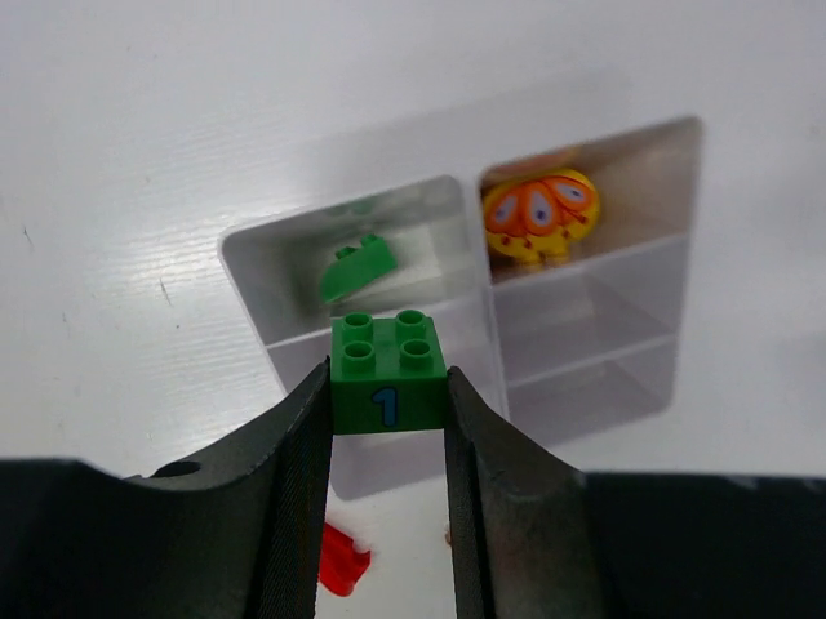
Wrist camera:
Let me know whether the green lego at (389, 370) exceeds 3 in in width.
no

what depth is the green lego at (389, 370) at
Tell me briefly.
About 5.5 in.

